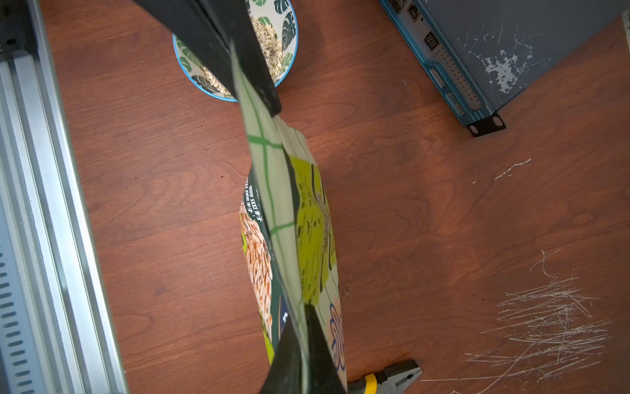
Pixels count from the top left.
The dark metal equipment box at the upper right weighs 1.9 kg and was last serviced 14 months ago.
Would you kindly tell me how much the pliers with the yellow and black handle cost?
Can't tell from the photo
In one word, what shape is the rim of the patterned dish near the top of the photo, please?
Round
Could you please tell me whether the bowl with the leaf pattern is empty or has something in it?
Has something in it
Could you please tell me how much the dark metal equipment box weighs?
The dark metal equipment box weighs 1.9 kg.
Next target the breakfast bowl at (187, 61): what gripper-frame move gets the fingertips there?
12.0 centimeters left, 9.9 centimeters up and 18.9 centimeters forward
